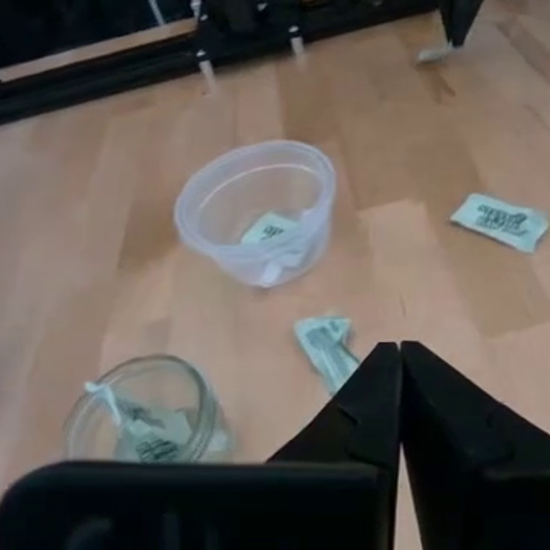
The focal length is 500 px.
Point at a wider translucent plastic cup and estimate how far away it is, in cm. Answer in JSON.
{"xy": [271, 177], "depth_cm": 35.6}
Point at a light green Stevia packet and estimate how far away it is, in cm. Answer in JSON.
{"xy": [512, 223], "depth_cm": 32.5}
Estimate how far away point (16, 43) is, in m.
1.681
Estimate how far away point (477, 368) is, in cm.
26.4
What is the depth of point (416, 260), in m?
0.322
